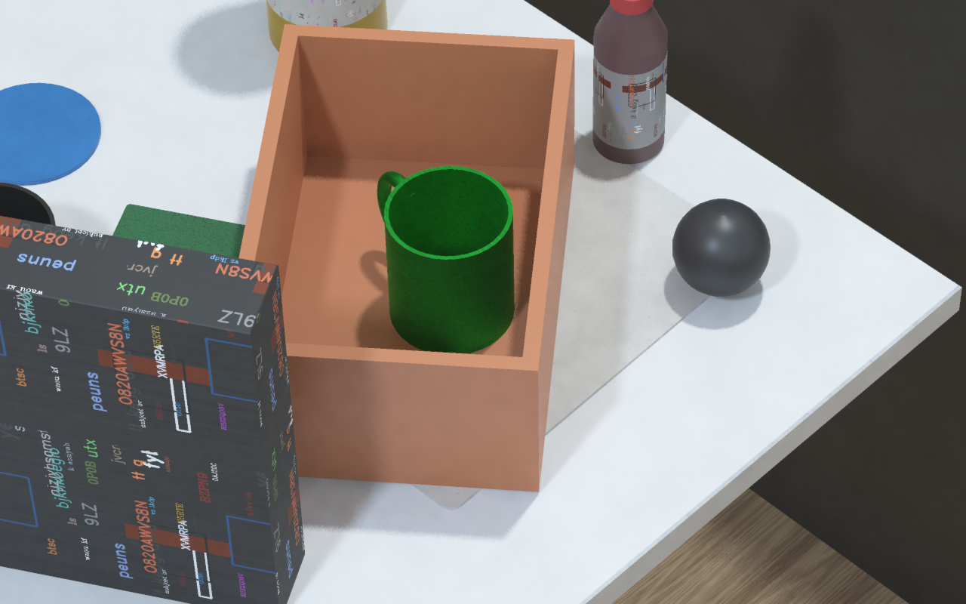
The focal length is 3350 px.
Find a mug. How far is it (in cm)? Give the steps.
Position in the image: (448, 286)
Endpoints: (387, 265), (513, 254)
Apparent size = √((513 - 387)² + (265 - 254)²) = 126 px
Physical size ≈ 8.4 cm
Depth = focal length · physical size / apparent size = 3350 · 8.4 / 126 = 223.3 cm
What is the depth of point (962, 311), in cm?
278.2
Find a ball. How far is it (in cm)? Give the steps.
Position in the image: (721, 248)
Endpoints: (672, 247), (770, 247)
Apparent size = 770 - 672 = 98 px
Physical size ≈ 6.5 cm
Depth = focal length · physical size / apparent size = 3350 · 6.5 / 98 = 222.2 cm
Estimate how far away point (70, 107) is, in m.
2.42
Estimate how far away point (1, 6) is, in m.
2.50
